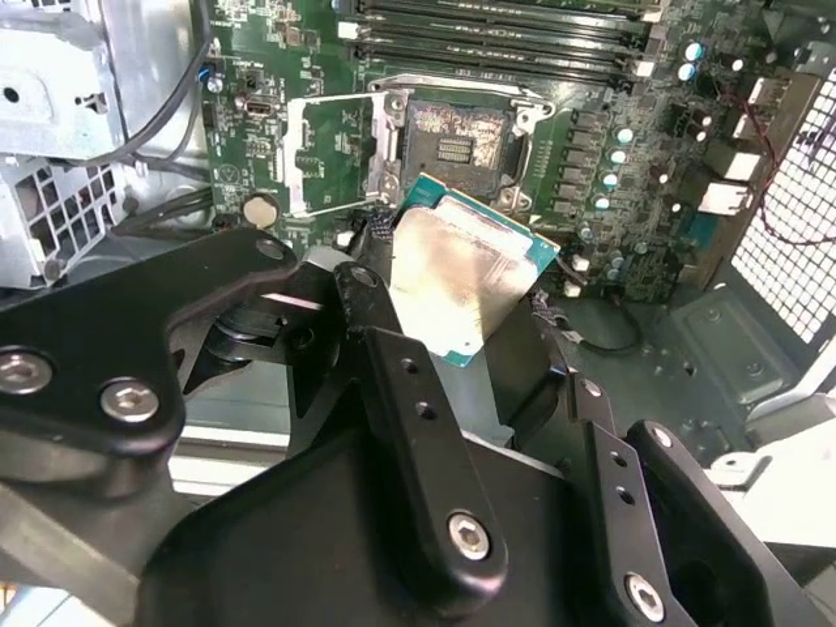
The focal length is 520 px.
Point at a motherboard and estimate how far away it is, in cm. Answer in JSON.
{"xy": [584, 118], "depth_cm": 28.2}
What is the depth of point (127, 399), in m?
0.060
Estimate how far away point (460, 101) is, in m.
0.281
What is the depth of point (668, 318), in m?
0.308
